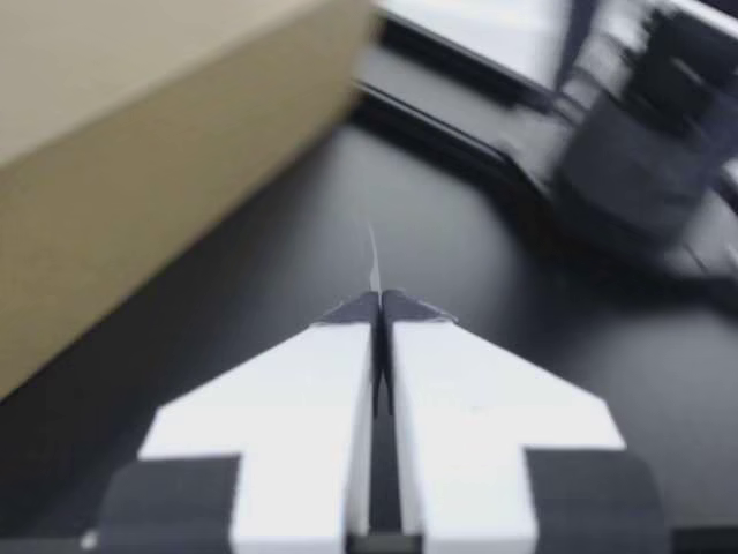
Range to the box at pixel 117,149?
Roughly 29.7 centimeters.

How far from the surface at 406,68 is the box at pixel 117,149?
It comes to 42.9 centimeters.

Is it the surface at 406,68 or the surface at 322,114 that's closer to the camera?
Going with the surface at 322,114.

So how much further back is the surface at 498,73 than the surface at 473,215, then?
Roughly 17.6 centimeters farther from the camera.

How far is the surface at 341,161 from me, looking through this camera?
About 53.4 centimeters from the camera.

